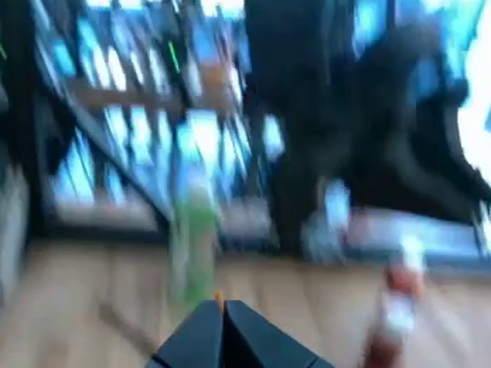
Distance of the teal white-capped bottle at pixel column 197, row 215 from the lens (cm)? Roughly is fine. 49 cm.
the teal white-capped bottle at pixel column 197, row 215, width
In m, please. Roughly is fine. 0.05 m.
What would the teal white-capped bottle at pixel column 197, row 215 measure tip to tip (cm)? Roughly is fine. 15 cm.
